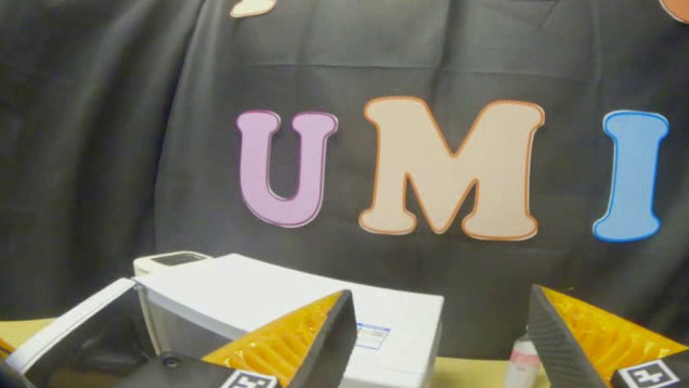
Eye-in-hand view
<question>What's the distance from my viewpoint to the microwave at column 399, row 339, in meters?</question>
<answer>0.386 meters.</answer>
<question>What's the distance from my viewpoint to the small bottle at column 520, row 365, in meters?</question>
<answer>0.500 meters.</answer>
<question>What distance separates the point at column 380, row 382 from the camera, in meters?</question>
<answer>0.296 meters.</answer>
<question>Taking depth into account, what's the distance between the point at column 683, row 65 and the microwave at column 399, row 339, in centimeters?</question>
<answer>78.9 centimeters.</answer>
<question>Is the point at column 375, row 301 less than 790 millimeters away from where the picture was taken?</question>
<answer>Yep.</answer>
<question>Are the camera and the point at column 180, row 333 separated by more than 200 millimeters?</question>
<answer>Yep.</answer>
